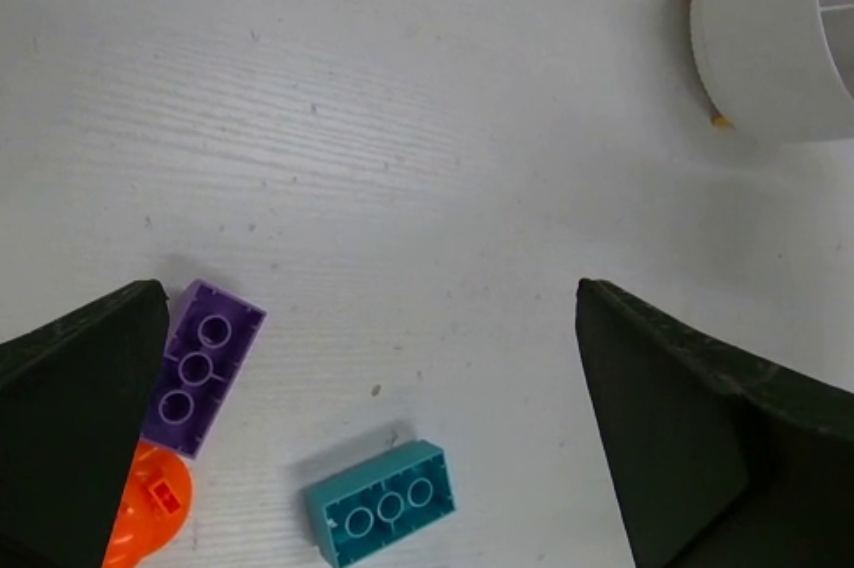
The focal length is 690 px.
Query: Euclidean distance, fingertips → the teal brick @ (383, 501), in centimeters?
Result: The separation between the fingertips and the teal brick @ (383, 501) measures 20cm.
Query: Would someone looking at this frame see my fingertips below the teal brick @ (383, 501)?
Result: No.
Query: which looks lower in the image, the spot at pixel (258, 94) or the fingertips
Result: In the image, the fingertips appear lower than the spot at pixel (258, 94).
